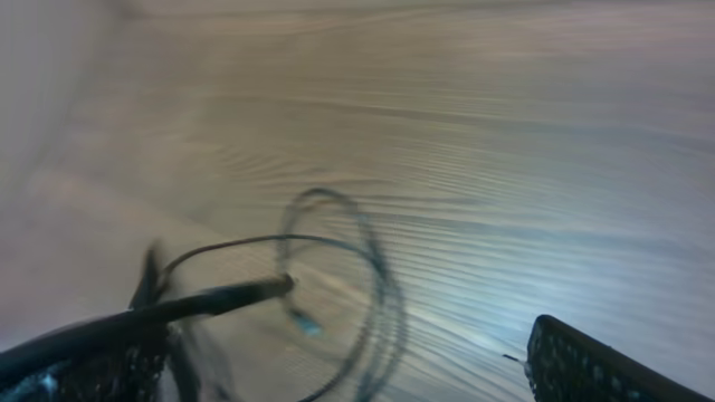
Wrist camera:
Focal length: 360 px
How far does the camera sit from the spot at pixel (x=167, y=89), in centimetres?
65.3 centimetres

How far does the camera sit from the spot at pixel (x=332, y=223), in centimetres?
41.7 centimetres

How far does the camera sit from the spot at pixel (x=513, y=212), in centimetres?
34.7 centimetres

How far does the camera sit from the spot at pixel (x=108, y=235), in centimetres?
56.2 centimetres

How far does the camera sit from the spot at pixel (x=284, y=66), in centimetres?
55.4 centimetres

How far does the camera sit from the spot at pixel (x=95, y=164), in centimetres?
65.2 centimetres

